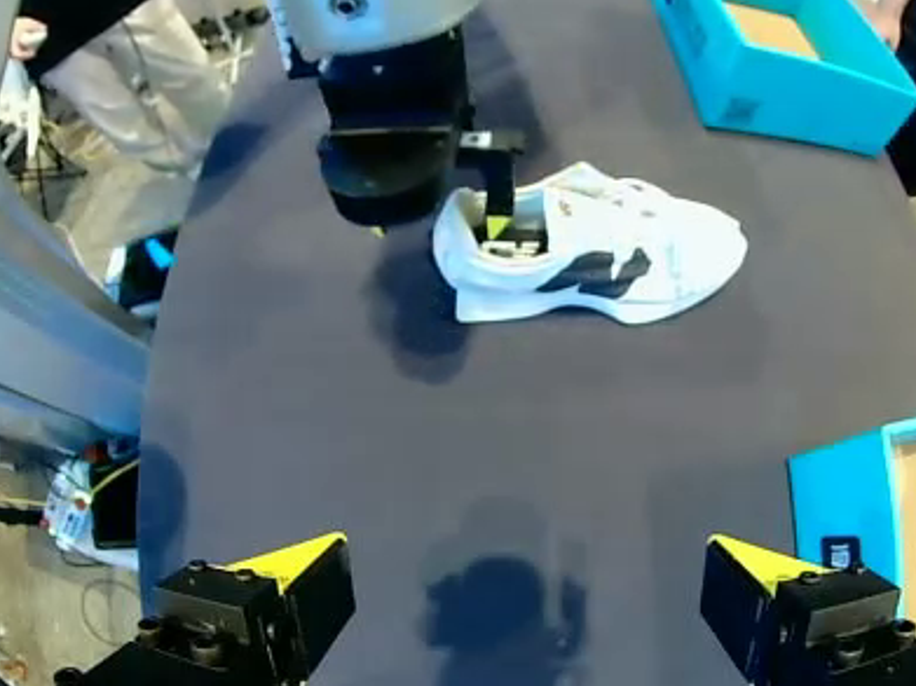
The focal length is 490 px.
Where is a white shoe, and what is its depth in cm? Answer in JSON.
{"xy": [591, 247], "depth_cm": 37.0}
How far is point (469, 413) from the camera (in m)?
0.420
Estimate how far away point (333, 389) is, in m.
0.420
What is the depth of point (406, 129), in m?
0.227
